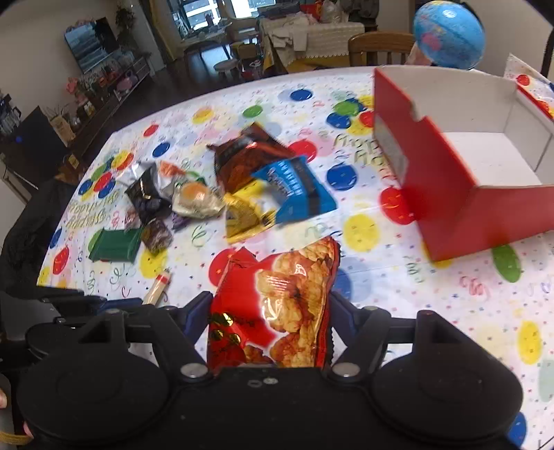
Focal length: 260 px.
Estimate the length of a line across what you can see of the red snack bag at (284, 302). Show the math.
Real span ≈ 5.8 cm
Edge pixels: (212, 304), (327, 301)
Apparent span = √((327 − 212)² + (304 − 301)²) = 115 px
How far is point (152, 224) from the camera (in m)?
0.285
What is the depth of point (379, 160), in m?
0.305
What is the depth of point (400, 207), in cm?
25.8
